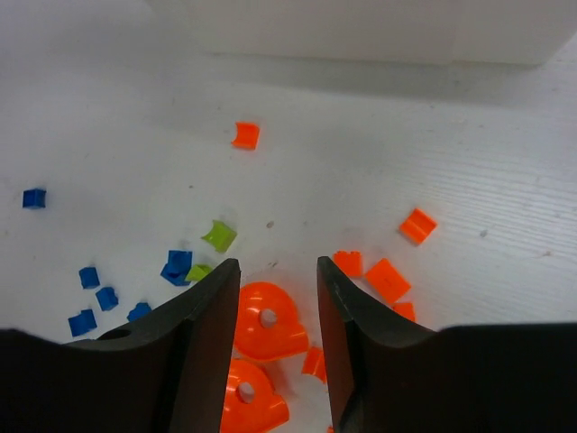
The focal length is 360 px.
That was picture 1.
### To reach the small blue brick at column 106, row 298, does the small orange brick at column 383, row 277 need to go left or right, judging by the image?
left

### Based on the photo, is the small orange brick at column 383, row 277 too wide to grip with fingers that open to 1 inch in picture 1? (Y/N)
N

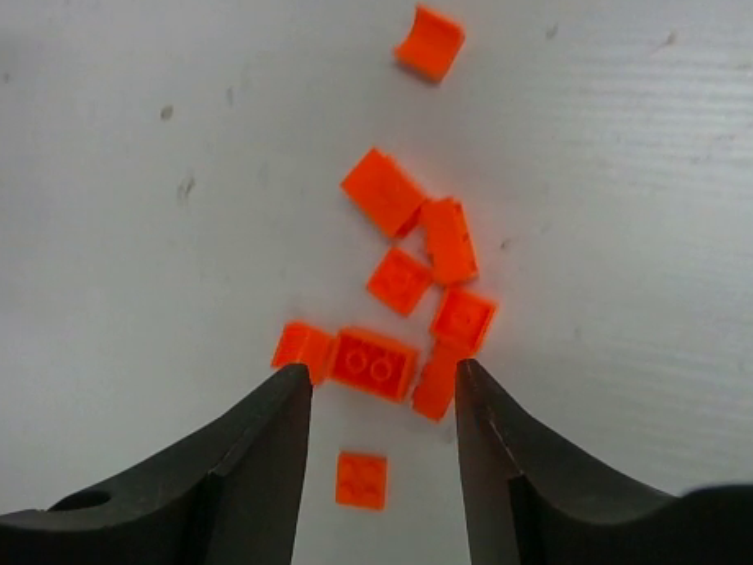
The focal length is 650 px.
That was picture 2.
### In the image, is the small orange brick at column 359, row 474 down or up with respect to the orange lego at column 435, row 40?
down

